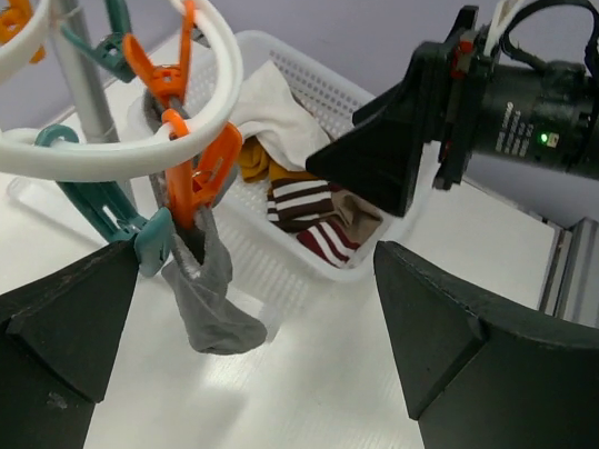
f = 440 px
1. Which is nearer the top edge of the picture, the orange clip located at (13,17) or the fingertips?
the orange clip located at (13,17)
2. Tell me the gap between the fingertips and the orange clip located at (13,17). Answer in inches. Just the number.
5.7
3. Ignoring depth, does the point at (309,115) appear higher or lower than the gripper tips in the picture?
higher
